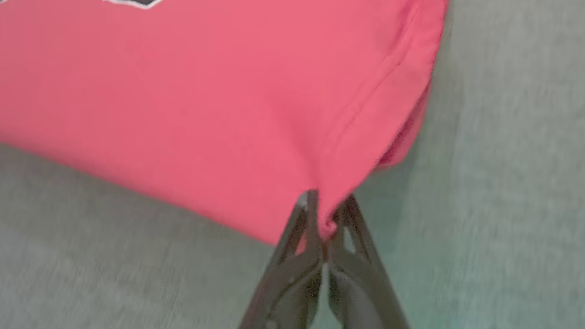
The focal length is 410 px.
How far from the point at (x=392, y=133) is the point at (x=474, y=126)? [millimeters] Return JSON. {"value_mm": 59}
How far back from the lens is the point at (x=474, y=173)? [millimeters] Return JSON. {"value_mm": 168}
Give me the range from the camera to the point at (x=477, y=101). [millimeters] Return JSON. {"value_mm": 183}
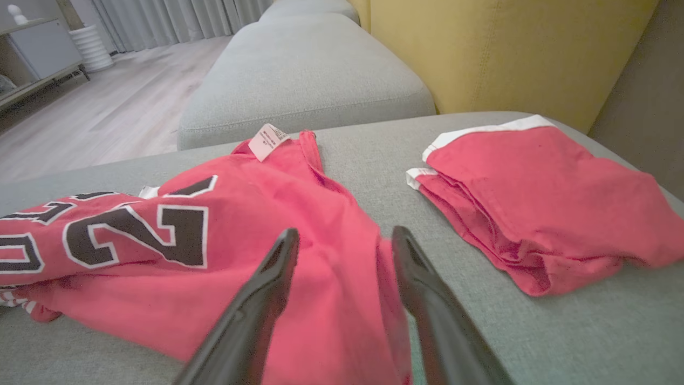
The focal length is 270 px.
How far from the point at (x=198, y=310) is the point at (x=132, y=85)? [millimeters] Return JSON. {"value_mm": 2566}
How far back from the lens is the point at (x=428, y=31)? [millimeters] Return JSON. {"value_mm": 628}
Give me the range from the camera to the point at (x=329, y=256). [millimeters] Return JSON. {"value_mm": 173}
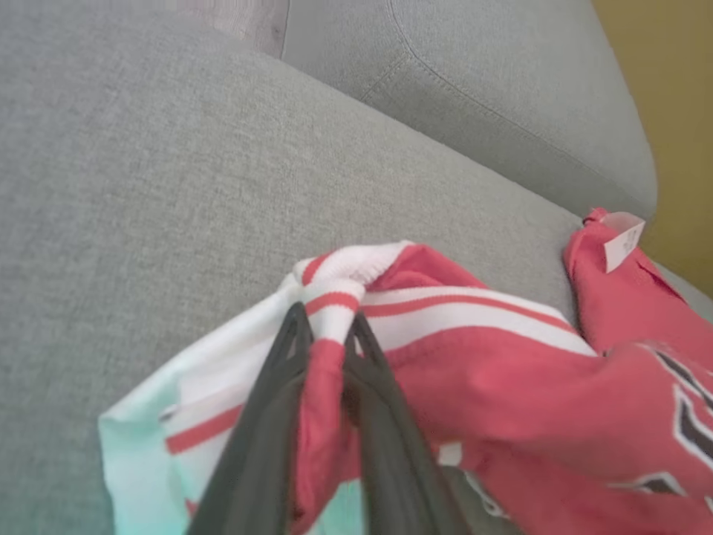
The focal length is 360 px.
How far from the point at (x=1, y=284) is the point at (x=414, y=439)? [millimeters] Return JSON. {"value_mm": 111}
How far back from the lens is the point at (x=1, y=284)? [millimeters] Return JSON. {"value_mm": 87}
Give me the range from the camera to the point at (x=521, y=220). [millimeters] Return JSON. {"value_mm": 259}
